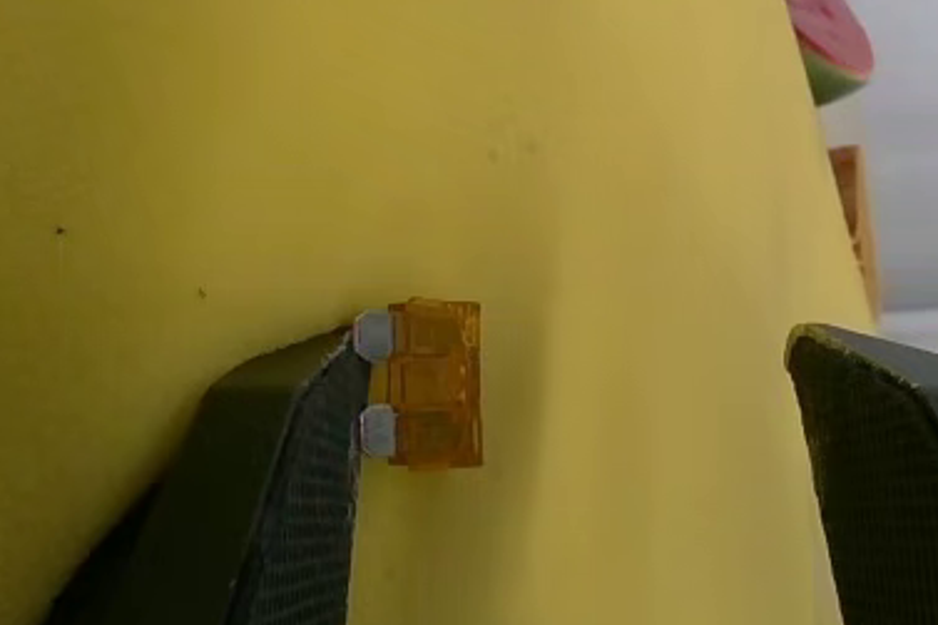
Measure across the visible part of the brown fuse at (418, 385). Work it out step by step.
Actual size ≈ 1.6 cm
Edges: (415, 299), (421, 469)
Apparent size = √((421 − 415)² + (469 − 299)²) = 170 px
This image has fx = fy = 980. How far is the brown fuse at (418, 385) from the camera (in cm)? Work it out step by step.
Depth = focal length × actual size ÷ apparent size = 980 × 1.6 ÷ 170 = 9.2 cm
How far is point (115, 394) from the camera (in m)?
0.074
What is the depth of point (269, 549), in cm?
6.2
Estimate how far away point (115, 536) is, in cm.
6.8
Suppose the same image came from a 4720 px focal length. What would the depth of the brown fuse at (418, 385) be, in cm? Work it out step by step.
Depth = focal length × actual size ÷ apparent size = 4720 × 1.6 ÷ 170 = 44.4 cm
